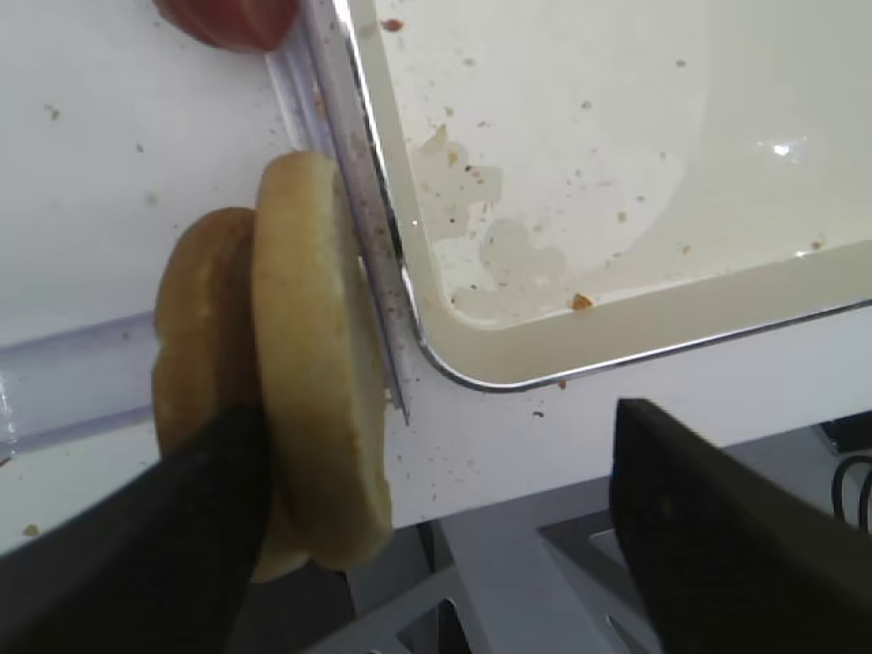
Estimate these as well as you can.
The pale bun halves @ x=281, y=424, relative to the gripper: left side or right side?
left
